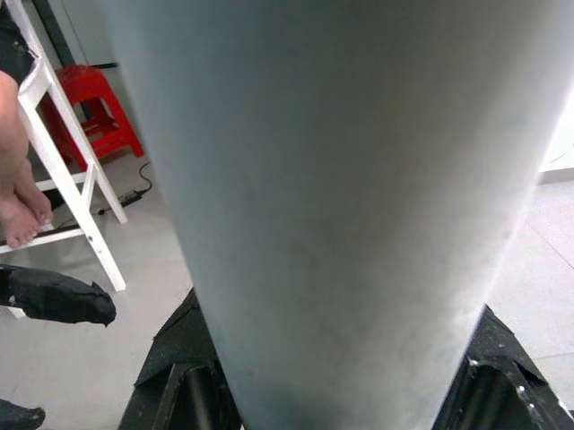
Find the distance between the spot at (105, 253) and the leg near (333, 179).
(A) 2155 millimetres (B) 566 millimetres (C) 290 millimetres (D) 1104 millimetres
D
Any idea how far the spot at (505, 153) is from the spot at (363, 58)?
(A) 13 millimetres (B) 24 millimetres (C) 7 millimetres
B
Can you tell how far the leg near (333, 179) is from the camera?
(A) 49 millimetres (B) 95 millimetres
A
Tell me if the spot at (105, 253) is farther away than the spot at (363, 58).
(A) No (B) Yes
B
